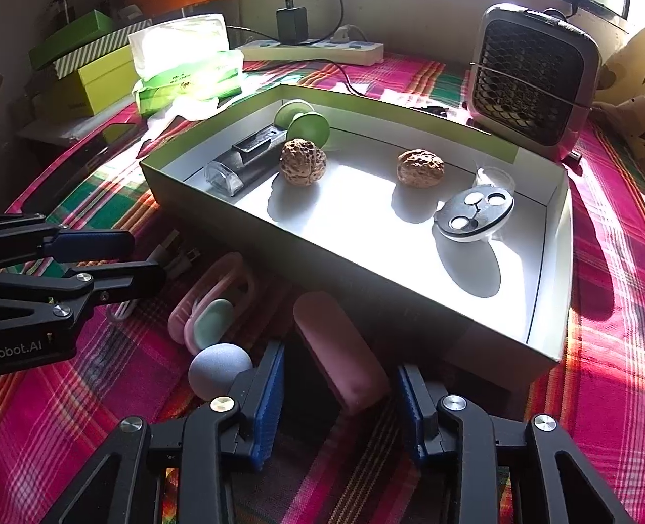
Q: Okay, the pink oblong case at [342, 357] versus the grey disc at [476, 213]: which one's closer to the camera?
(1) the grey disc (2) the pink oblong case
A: 2
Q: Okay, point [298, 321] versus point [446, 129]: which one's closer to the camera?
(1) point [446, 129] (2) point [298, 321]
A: 2
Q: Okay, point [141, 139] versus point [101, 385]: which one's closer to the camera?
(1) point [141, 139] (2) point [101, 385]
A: 2
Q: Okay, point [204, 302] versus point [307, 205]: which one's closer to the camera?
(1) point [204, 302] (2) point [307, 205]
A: 1
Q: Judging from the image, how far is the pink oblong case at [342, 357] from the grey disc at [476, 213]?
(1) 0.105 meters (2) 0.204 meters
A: 1
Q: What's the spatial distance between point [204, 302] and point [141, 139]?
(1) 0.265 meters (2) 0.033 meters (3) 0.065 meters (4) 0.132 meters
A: 1
